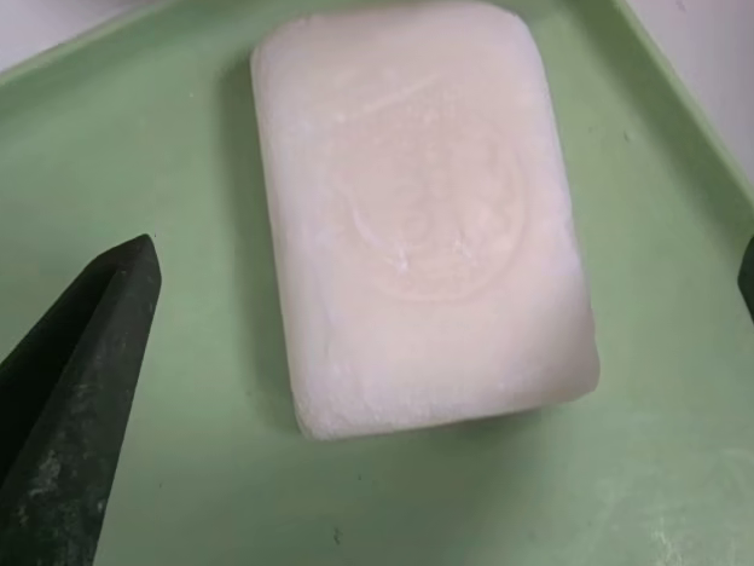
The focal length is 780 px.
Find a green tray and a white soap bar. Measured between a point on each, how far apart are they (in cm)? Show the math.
Green tray: pixel (583, 553), depth: about 16.4 cm
White soap bar: pixel (427, 250), depth: about 14.8 cm
Gap in the image plane: about 7.2 cm
Depth gap = 16.4 - 14.8 = 1.6 cm
Distance = sqrt(gap in the image plane^2 + depth gap^2) = sqrt(7.2^2 + 1.6^2) = 7.4 cm
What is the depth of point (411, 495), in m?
0.17
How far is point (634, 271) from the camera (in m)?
0.18
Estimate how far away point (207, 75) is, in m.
0.18
